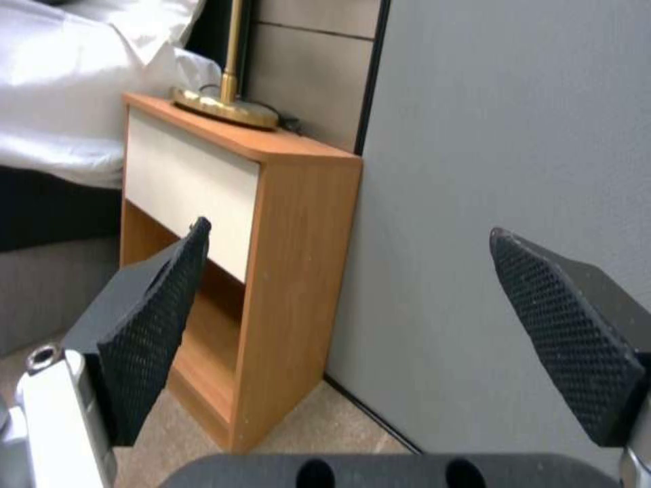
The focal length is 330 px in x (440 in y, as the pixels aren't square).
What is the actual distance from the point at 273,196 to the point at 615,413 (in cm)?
41.8

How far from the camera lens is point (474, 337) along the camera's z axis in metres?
0.570

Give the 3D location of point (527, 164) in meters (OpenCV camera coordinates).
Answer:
(0.309, -0.092, 0.508)

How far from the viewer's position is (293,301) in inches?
22.57

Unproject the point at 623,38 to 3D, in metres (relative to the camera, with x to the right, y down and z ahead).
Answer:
(0.395, -0.205, 0.438)

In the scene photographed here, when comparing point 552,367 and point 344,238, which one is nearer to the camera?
point 552,367

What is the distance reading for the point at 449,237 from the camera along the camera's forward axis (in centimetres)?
58.1

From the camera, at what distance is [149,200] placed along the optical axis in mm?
594

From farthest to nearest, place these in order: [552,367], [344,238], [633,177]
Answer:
[344,238]
[633,177]
[552,367]

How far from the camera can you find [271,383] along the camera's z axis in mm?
577

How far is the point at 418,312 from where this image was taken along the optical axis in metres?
0.622

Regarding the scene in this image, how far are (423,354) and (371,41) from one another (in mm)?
460

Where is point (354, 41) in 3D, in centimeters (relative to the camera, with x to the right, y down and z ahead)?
(5.5, -30.3, 65.6)

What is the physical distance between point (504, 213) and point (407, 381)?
0.297m

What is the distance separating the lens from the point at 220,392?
570 mm

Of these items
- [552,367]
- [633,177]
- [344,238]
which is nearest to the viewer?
[552,367]

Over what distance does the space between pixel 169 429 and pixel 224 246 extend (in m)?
0.253

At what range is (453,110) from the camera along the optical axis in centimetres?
56.4

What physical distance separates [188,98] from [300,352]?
40.3 cm

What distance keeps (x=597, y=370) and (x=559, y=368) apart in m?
0.013

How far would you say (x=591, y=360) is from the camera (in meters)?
0.078

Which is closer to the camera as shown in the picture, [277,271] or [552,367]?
[552,367]

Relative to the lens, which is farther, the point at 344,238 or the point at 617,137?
the point at 344,238
